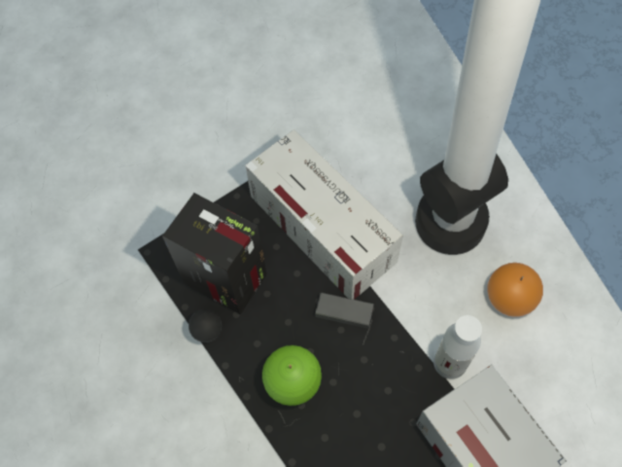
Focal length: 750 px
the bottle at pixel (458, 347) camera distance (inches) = 33.8
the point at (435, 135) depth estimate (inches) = 44.0
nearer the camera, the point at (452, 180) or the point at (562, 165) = point at (452, 180)
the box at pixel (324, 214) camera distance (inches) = 37.9
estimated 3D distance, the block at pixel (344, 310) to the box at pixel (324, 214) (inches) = 5.1
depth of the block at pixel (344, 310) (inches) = 38.7
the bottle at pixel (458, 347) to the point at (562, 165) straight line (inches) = 52.0
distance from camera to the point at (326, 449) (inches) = 36.3
